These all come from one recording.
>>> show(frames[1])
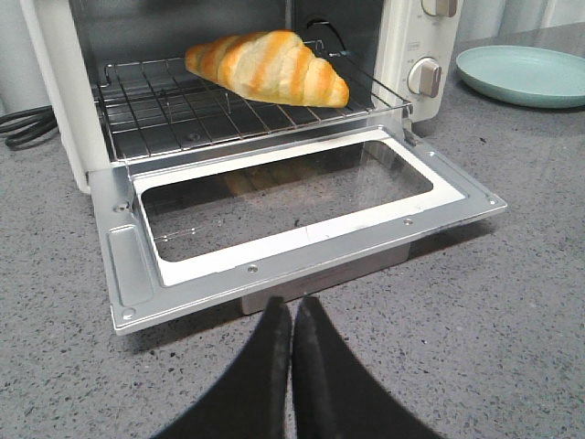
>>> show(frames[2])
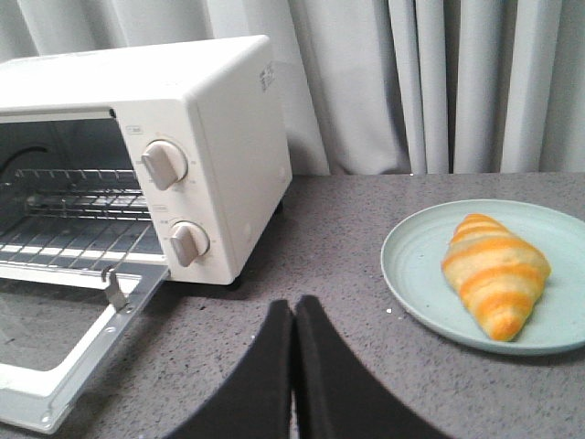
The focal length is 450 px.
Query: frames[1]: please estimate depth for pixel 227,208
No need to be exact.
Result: About 39 cm.
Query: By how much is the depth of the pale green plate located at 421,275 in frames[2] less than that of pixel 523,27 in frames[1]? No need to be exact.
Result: 42 cm.
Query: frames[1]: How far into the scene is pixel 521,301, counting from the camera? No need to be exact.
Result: About 30 cm.
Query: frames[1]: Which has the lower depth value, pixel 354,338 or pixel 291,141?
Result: Pixel 354,338.
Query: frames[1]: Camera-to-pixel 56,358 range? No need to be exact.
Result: About 27 cm.
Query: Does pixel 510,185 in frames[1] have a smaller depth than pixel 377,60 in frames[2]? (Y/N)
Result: Y.
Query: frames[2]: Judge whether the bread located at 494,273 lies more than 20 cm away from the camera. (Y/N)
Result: Y.
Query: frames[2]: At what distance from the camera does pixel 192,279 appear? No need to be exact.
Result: About 42 cm.
